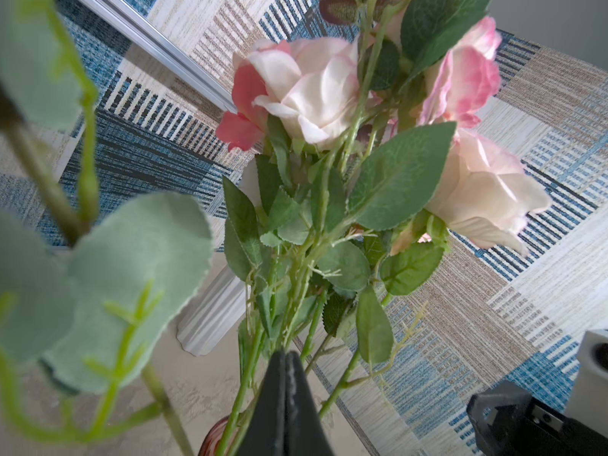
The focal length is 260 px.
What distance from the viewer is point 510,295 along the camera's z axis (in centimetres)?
59.1

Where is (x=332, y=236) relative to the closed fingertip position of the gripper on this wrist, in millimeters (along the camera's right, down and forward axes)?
(19, -44, 30)

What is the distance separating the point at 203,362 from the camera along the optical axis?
48.2 cm

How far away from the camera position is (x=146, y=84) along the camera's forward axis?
384mm

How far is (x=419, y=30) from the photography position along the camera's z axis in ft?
0.40

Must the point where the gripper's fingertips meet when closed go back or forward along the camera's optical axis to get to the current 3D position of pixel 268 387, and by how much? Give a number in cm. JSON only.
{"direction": "back", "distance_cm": 2.1}

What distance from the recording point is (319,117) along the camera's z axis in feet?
0.42

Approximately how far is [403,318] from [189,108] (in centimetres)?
66.9

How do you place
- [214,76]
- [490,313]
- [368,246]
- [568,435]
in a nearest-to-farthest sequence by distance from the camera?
[368,246]
[568,435]
[214,76]
[490,313]

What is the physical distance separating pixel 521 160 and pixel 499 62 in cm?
22.7

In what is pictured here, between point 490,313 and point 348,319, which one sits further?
point 490,313

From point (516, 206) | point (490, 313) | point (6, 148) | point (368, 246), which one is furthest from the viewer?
point (490, 313)

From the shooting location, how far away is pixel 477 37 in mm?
125

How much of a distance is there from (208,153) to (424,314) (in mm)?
633

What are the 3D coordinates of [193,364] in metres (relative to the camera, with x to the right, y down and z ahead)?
(-0.205, 0.235, 0.465)

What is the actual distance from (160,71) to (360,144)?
1.326 feet

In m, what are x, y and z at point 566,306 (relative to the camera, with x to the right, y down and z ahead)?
(0.528, 0.147, 0.552)

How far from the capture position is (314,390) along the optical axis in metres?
0.67

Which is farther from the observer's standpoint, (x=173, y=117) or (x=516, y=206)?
(x=173, y=117)

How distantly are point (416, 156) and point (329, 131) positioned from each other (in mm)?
44

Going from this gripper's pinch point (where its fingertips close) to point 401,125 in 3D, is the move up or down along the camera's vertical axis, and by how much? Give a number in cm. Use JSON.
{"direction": "up", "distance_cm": 9.7}

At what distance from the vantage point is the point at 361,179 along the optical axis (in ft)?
0.40

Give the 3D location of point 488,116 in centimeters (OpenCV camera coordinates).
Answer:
(43.2, -24.7, 62.1)

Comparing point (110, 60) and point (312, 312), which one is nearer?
point (312, 312)

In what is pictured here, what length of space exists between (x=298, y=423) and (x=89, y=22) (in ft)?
1.49

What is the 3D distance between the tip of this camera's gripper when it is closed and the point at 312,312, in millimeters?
113

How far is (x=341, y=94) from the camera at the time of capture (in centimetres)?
12.7
